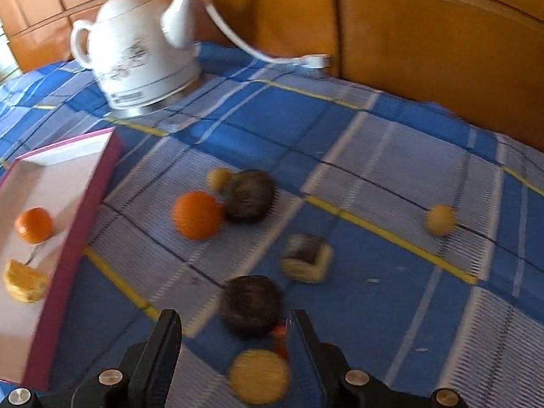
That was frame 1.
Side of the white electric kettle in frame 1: left.
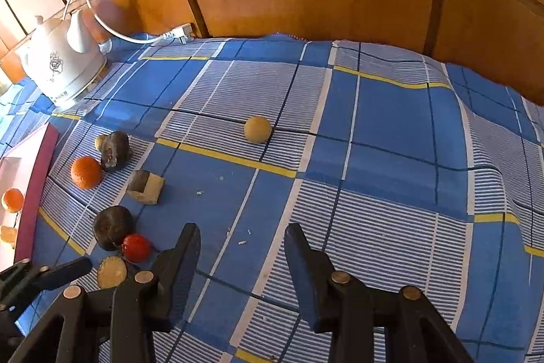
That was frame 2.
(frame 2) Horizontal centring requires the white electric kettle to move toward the right.
